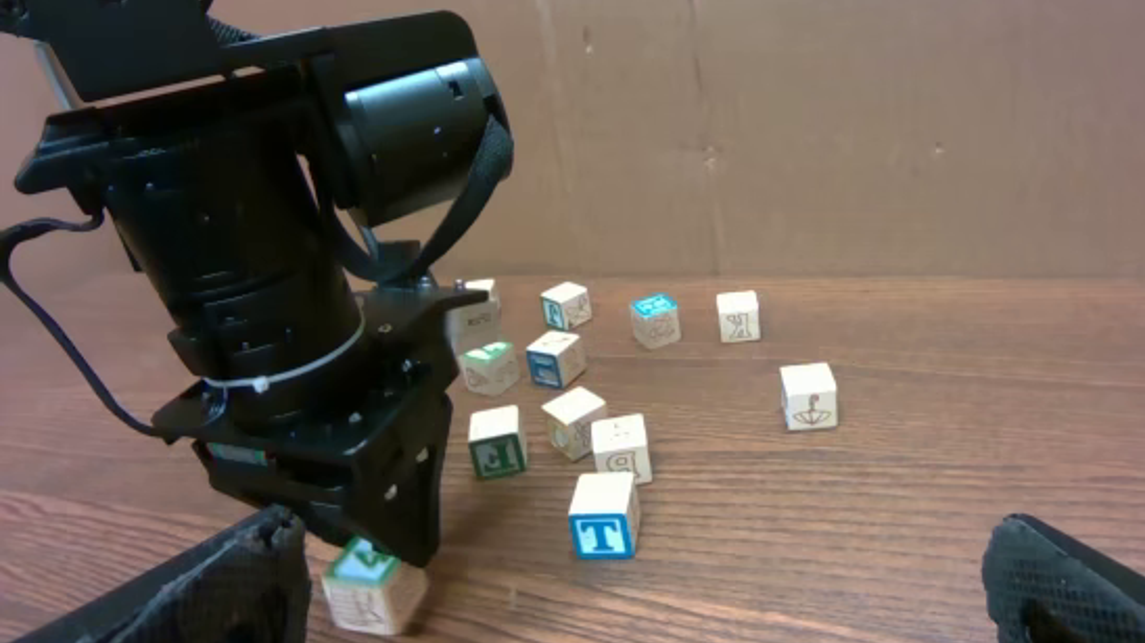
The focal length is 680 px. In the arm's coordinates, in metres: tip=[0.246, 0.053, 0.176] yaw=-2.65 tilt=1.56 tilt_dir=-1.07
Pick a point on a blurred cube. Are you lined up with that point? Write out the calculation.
Blurred cube: at (375, 593)
Going straight down, the gripper lands: below the picture
Error right in the picture: about -0.140 m
Error up in the picture: about 0.132 m
Picture right, in the arm's axes = (cos(yaw), sin(yaw)) = (cos(-2.65), sin(-2.65)) = (-0.882, -0.472)
Picture up, in the arm's axes = (-sin(yaw), cos(yaw)) = (0.472, -0.882)
Move = error right * picture right + error up * picture up = -0.140 * (-0.882, -0.472) + 0.132 * (0.472, -0.882) = (0.186, -0.050) m
Target = tip + move = (0.246, 0.053) + (0.186, -0.050) = (0.432, 0.003) m
Length of the move = sqrt(0.186^2 + (-0.050)^2) = 0.193 m
Lined up (within 0.02 m)? 0.193 >= 0.02, so no
